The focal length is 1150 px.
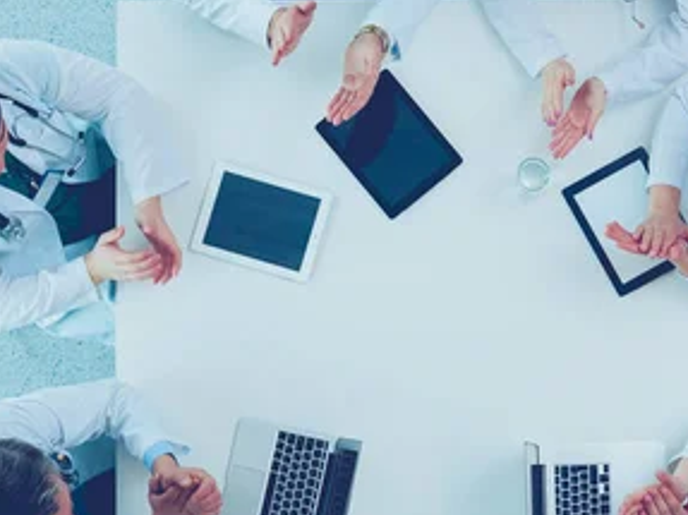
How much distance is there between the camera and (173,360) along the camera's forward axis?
6.65 ft

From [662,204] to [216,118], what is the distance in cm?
81

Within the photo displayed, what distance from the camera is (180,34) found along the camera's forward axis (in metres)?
2.10

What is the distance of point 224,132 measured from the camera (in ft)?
6.81

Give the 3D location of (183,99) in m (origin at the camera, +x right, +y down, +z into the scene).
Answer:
(-0.29, -0.29, 2.08)

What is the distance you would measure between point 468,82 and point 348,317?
485 mm

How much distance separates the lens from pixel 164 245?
2.01m

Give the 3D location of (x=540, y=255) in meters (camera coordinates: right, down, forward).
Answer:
(0.35, 0.00, 2.04)

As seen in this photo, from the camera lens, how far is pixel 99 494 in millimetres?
2216

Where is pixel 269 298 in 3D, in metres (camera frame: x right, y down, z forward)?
(-0.13, 0.07, 2.03)

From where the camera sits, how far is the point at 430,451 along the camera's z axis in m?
2.01

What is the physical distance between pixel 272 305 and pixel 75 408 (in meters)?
0.38

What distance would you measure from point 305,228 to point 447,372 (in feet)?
1.17

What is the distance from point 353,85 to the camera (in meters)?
2.03

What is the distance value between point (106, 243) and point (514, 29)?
81cm

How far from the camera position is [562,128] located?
204cm

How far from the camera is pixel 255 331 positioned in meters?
2.03

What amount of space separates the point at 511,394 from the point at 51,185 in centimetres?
95
